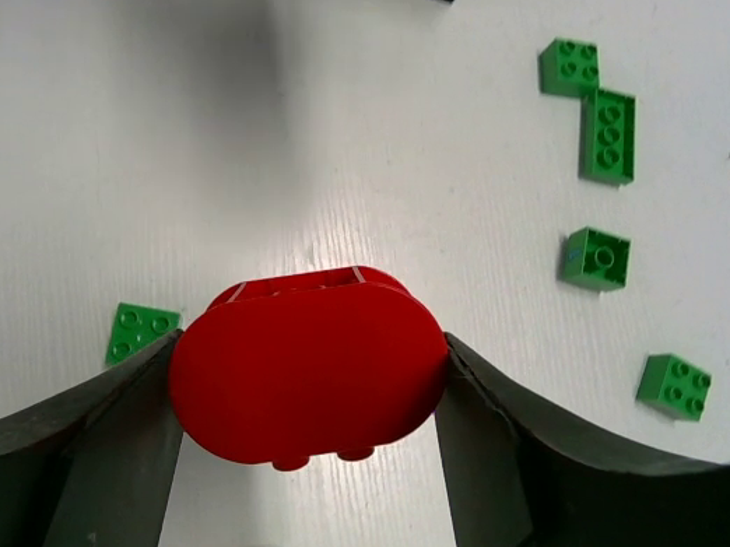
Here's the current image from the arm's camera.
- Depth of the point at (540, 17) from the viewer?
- approximately 40.1 centimeters
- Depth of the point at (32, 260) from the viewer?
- approximately 28.5 centimeters
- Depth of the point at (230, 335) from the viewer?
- approximately 11.9 centimeters
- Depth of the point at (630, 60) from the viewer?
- approximately 41.2 centimeters
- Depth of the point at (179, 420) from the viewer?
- approximately 12.1 centimeters
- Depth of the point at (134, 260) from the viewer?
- approximately 29.8 centimeters
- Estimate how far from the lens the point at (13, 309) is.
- approximately 27.8 centimeters
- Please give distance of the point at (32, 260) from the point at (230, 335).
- approximately 22.5 centimeters
